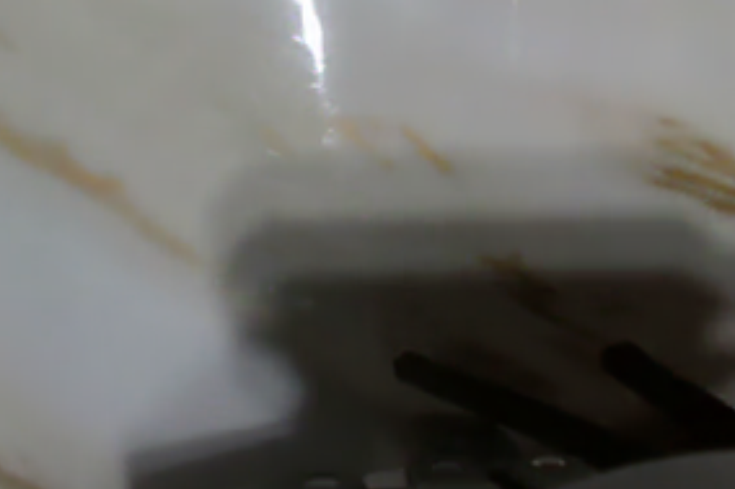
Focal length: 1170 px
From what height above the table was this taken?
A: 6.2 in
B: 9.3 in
B
